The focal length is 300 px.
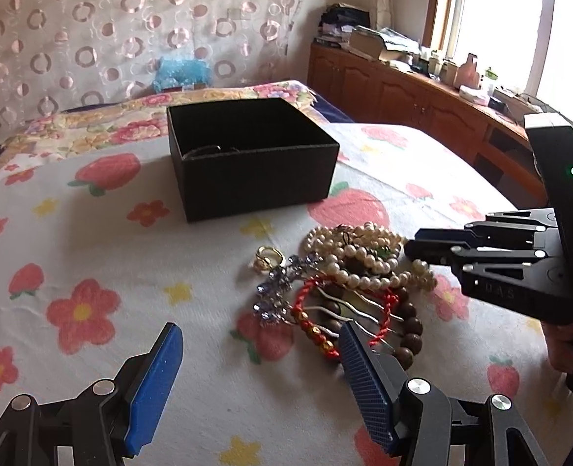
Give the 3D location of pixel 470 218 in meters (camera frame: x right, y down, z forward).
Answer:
(0.207, -0.019, 0.295)

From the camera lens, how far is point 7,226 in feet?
0.652

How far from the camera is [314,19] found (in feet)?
6.183

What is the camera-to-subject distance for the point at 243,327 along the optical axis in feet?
0.557

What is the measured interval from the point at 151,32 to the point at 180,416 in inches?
84.38

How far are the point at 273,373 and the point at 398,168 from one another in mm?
293

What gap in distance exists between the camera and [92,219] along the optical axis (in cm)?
22.1

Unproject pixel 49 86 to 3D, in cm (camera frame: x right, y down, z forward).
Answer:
(-152.0, -100.4, 135.8)

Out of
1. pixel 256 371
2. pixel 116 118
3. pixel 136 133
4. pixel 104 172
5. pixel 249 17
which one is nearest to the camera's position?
pixel 256 371

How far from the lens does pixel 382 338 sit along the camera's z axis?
0.165 meters

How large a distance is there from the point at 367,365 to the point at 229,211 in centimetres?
17.9

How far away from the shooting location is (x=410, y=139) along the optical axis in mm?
440

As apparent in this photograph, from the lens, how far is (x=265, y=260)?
0.200 meters

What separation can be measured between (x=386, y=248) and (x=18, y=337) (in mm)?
268

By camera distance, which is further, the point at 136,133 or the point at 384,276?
the point at 136,133

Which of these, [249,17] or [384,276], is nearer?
[384,276]

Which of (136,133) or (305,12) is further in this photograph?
(305,12)

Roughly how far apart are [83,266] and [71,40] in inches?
79.85

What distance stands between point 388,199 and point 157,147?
0.861ft

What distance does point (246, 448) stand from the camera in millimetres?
118

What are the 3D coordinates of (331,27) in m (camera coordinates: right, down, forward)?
(0.361, -1.511, 1.837)

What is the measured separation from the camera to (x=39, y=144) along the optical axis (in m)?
0.809

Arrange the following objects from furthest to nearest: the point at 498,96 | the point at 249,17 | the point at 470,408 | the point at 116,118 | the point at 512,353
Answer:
the point at 249,17, the point at 498,96, the point at 116,118, the point at 512,353, the point at 470,408
